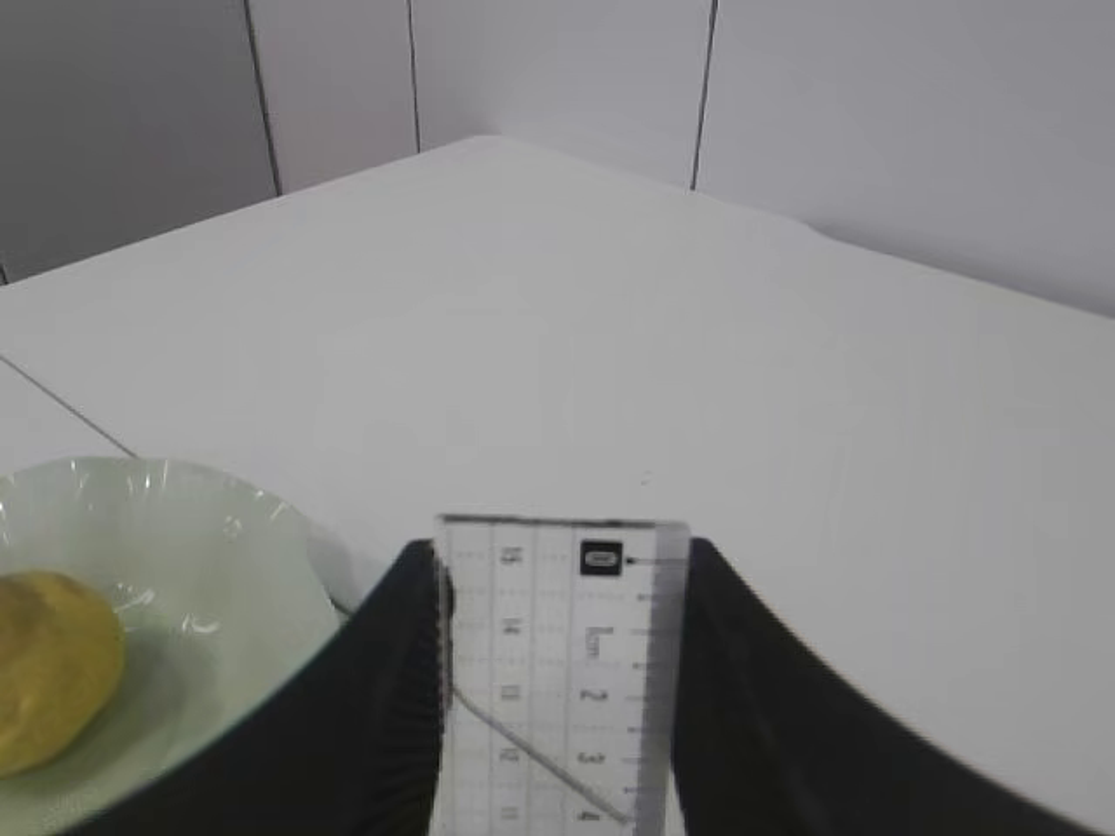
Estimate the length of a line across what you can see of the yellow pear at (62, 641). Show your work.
True size: about 6.4 cm
Edge pixels: (62, 575), (62, 751)
Size in pixels = 751 - 575 = 176 px
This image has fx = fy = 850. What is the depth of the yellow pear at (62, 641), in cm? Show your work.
Distance from the camera = focal length * true size / size in pixels = 850 * 6.4 / 176 = 30.9 cm
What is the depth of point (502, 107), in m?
1.025
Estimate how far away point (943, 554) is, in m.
0.444
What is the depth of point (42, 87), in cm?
108.8
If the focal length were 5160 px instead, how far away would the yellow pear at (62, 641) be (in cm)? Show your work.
Distance from the camera = focal length * true size / size in pixels = 5160 * 6.4 / 176 = 187.6 cm
